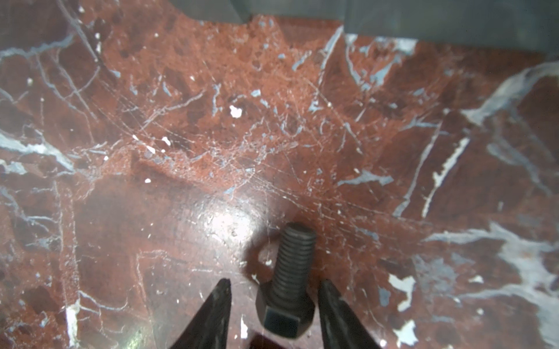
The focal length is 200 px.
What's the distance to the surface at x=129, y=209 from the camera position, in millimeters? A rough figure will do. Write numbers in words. one hundred nineteen millimetres
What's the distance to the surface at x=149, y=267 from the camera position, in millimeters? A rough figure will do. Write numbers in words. one hundred twenty-three millimetres
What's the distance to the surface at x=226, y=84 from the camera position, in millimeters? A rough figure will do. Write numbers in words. ninety-four millimetres
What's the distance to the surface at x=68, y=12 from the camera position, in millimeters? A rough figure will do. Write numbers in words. one hundred eight millimetres
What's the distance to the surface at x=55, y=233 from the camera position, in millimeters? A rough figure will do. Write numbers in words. one hundred thirty-eight millimetres
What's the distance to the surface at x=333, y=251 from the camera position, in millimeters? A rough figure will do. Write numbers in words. ninety-five millimetres
